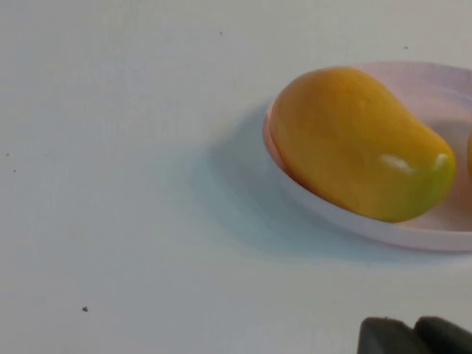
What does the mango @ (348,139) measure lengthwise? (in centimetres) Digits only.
10.3
